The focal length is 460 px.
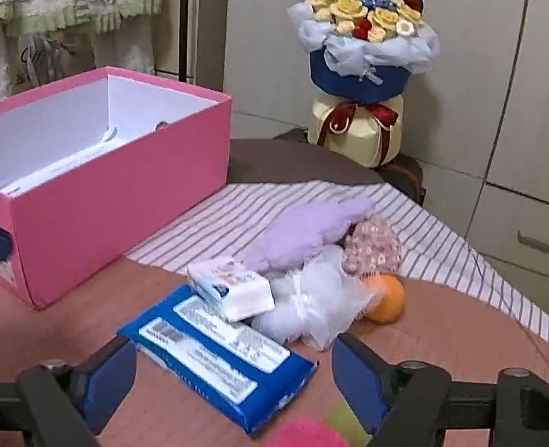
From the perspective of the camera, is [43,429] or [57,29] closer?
[43,429]

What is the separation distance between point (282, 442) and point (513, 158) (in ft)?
3.144

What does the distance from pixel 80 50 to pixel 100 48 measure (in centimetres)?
18.0

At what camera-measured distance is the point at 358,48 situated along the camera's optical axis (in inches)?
29.82

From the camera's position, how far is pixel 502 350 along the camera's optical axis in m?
0.379

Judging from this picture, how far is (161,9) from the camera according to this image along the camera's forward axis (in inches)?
47.39

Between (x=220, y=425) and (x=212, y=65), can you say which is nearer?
(x=220, y=425)

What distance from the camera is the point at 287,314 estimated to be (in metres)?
0.347

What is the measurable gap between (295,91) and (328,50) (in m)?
0.360

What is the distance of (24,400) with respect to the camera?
0.248 feet

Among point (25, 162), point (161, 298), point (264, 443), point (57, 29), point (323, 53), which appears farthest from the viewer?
point (57, 29)

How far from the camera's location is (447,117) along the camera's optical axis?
101.5cm

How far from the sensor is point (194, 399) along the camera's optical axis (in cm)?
30.5

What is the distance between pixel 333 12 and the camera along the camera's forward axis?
2.546ft

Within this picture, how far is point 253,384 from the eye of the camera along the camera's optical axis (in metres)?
0.303

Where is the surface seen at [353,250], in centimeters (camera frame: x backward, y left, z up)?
(-39.4, -6.7, -2.3)

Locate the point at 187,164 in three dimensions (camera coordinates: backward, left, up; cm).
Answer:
(-47.2, 8.8, 6.0)

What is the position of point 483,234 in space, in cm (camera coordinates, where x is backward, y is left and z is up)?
(-110.6, -52.8, -2.5)

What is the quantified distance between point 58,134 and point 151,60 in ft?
3.032

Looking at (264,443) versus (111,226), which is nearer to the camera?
(264,443)

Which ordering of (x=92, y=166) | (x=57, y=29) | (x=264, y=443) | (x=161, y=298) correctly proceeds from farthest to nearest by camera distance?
(x=57, y=29), (x=161, y=298), (x=92, y=166), (x=264, y=443)

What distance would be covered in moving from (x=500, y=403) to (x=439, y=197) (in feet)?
3.614

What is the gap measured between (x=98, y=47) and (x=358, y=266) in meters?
1.213
